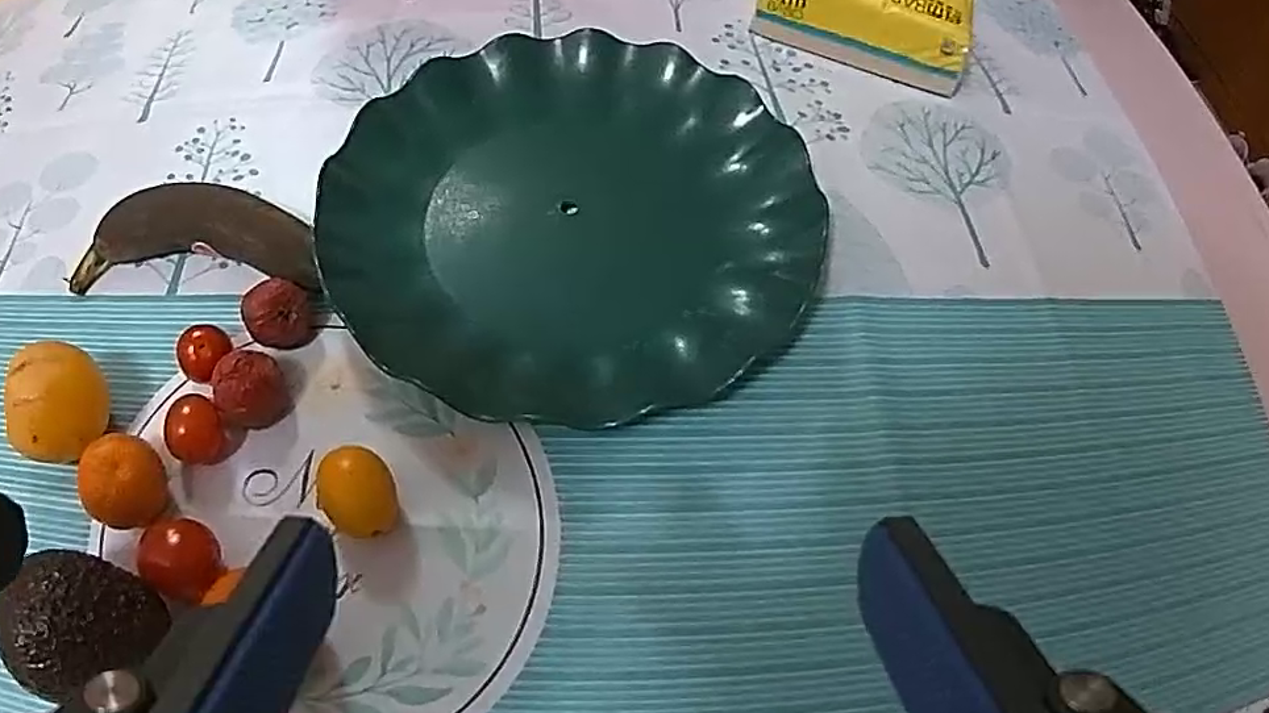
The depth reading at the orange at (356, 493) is 284 mm.
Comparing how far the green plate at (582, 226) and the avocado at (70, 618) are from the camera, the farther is the green plate.
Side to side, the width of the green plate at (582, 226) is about 237 mm.
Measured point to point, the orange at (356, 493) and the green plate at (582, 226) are 168 mm apart.
